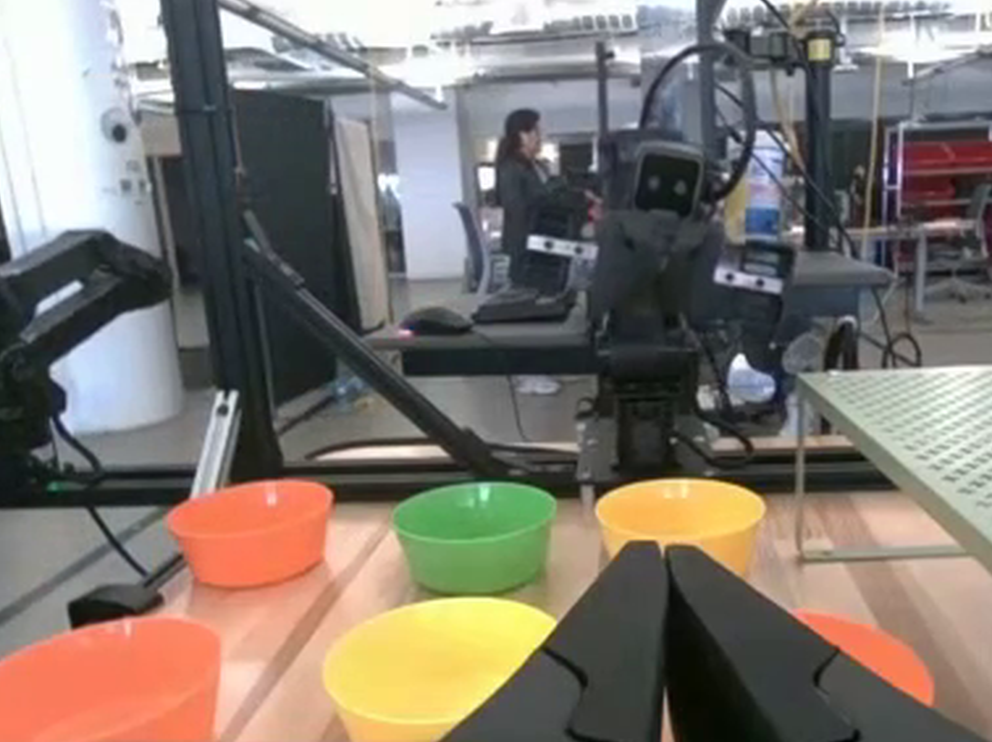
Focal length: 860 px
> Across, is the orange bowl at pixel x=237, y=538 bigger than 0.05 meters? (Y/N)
Y.
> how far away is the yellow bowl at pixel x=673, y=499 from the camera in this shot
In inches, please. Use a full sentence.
Looking through the camera, the yellow bowl at pixel x=673, y=499 is about 25.6 inches away.
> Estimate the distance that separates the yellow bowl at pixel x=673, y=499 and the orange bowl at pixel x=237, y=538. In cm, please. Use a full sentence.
The direct distance between the yellow bowl at pixel x=673, y=499 and the orange bowl at pixel x=237, y=538 works out to 31.3 centimeters.
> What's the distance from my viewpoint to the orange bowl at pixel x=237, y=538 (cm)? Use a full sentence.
The orange bowl at pixel x=237, y=538 has a depth from the camera of 58.9 centimeters.
